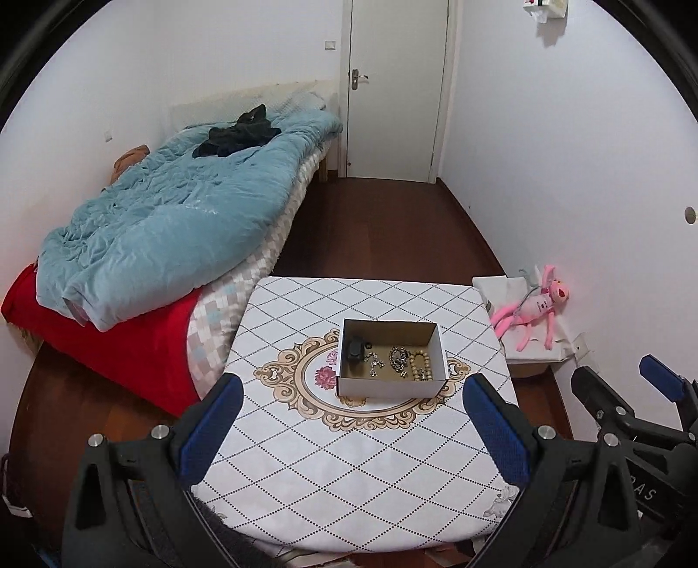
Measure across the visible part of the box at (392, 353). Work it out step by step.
True span ≈ 14.1 cm
Edge pixels: (391, 400), (393, 321)
Apparent span = √((393 - 391)² + (400 - 321)²) = 79 px
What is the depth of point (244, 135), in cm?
126.8
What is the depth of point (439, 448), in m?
0.372
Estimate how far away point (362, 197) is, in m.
1.998
